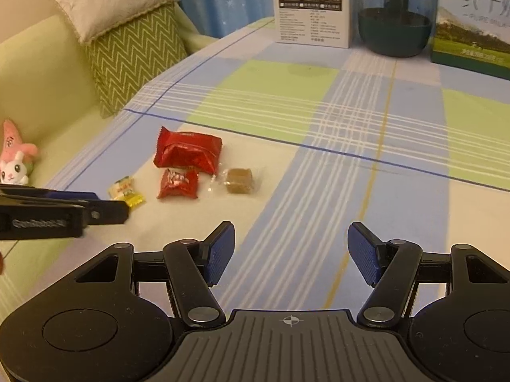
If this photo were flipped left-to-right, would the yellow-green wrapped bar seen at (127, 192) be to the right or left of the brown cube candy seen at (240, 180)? right
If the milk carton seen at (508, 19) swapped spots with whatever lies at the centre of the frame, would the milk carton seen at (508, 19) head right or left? left
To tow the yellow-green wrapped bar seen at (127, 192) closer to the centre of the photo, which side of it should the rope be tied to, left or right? right
